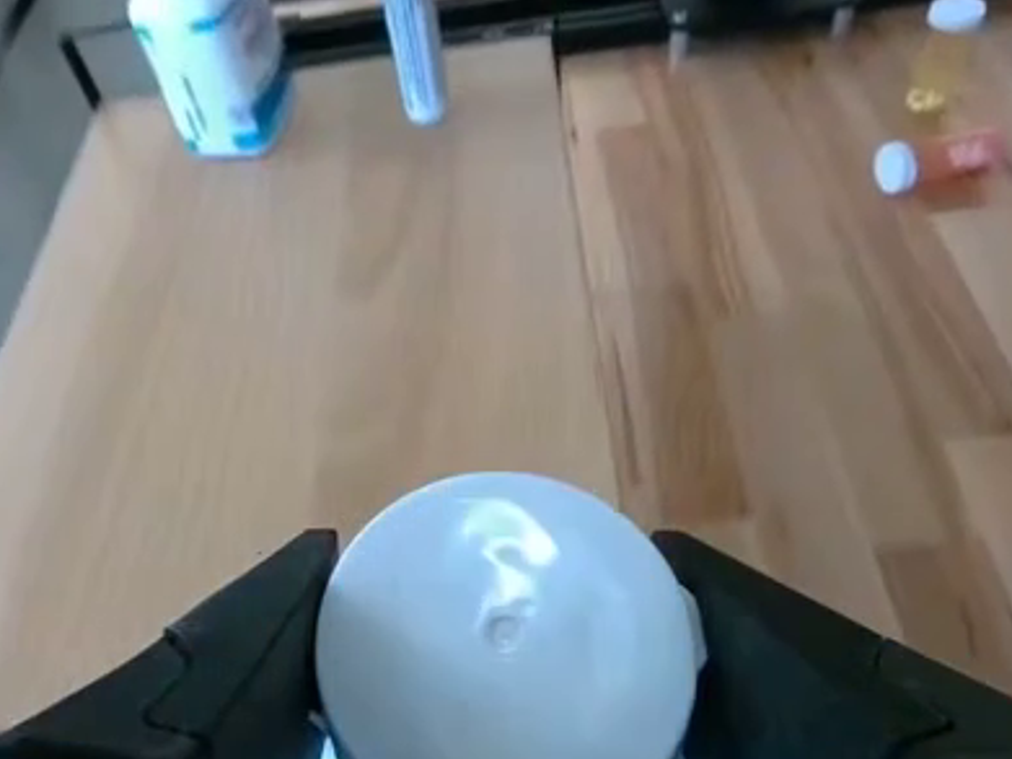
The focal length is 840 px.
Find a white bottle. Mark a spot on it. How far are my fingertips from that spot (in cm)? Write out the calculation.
Where the fingertips would meet: pixel (510, 573), depth ≈ 11.0 cm
White bottle: pixel (200, 9), depth ≈ 28.3 cm
Ahead = object depth - fingertip depth = 28.3 - 11.0 = 17.3 cm
Right of the fingertips ≈ -8.9 cm
Down from the fingertips ≈ -16.1 cm
Total distance = √(ahead² + right² + down²) = √(17.3² + (-8.9)² + (-16.1)²) = 25.3 cm
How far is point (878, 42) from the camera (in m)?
0.548
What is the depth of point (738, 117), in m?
0.526
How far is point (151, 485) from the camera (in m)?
0.238
